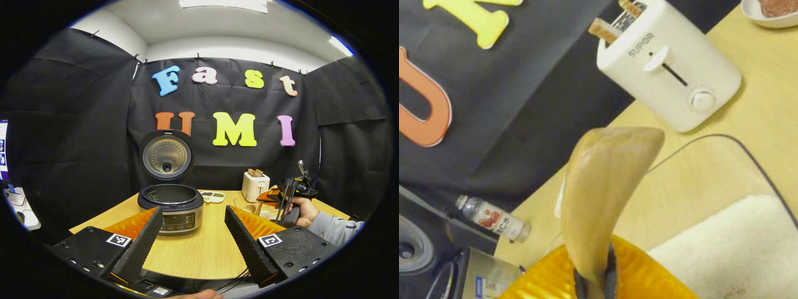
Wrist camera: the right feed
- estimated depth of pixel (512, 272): 338 mm
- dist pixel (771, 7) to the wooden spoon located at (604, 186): 456 mm
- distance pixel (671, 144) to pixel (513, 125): 458 mm
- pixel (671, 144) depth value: 386 mm
